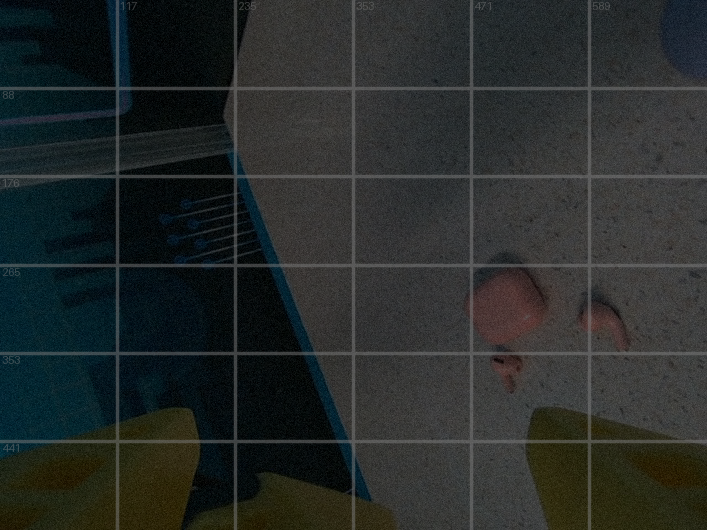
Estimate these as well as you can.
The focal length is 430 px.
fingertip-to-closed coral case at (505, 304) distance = 21.7 cm
